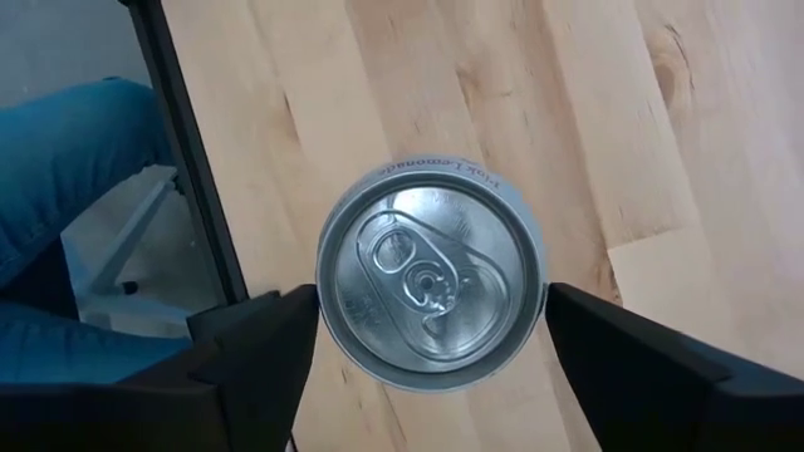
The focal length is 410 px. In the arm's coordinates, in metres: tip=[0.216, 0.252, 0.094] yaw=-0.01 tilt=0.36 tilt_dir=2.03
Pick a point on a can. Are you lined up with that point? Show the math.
Can: pixel (431, 279)
Where the gripper would land: (437, 298)
Error right in the picture: about -0.001 m
Error up in the picture: about 0.007 m
Picture right, in the arm's axes = (cos(yaw), sin(yaw)) = (cos(-0.01), sin(-0.01)) = (1.000, -0.010)
Picture up, in the arm's axes = (-sin(yaw), cos(yaw)) = (0.010, 1.000)
Move = error right * picture right + error up * picture up = -0.001 * (1.000, -0.010) + 0.007 * (0.010, 1.000) = (-0.001, 0.007) m
Target = tip + move = (0.216, 0.252) + (-0.001, 0.007) = (0.215, 0.259) m
Distance to move = sqrt((-0.001)^2 + 0.007^2) = 0.007 m
Lined up (within 0.02 m)? 0.007 < 0.02, so yes
